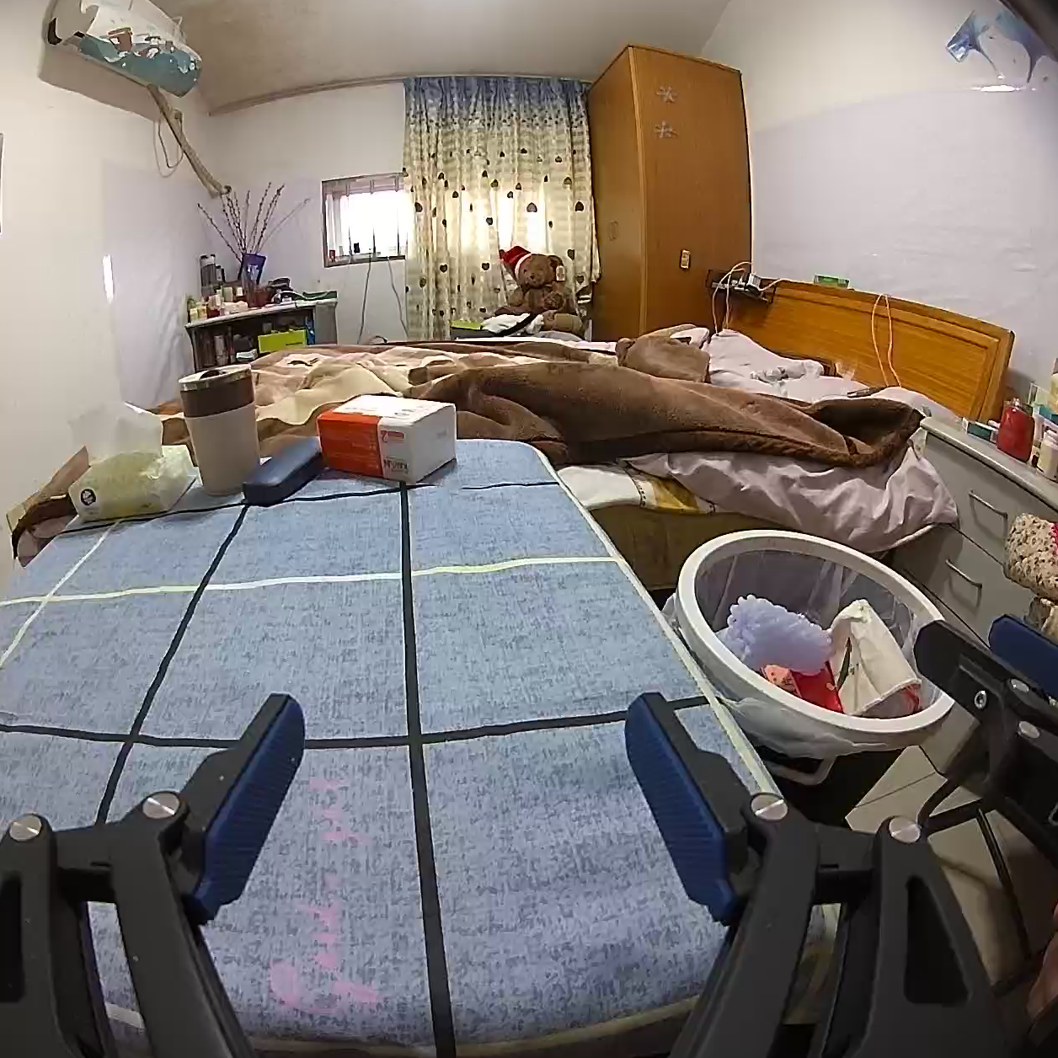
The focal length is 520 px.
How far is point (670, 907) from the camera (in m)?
0.158
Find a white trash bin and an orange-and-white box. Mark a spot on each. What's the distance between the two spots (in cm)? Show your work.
White trash bin: pixel (804, 574), depth ≈ 39.6 cm
Orange-and-white box: pixel (378, 437), depth ≈ 51.9 cm
Difference in the image plane ≈ 41.9 cm
Depth difference = 51.9 - 39.6 = 12.3 cm
Distance = √(difference in the image plane² + depth difference²) = √(41.9² + 12.3²) = 43.7 cm
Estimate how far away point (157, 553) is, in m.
0.416
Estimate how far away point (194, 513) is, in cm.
48.7
